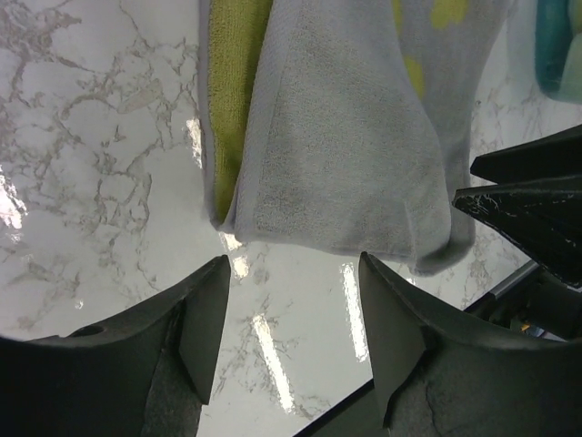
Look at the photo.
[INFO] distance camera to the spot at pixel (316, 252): 27.1 centimetres
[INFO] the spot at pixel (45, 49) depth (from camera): 15.7 centimetres
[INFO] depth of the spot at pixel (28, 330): 18.4 centimetres
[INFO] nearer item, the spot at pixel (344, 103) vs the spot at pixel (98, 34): the spot at pixel (98, 34)
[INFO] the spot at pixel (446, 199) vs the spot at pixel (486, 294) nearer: the spot at pixel (446, 199)
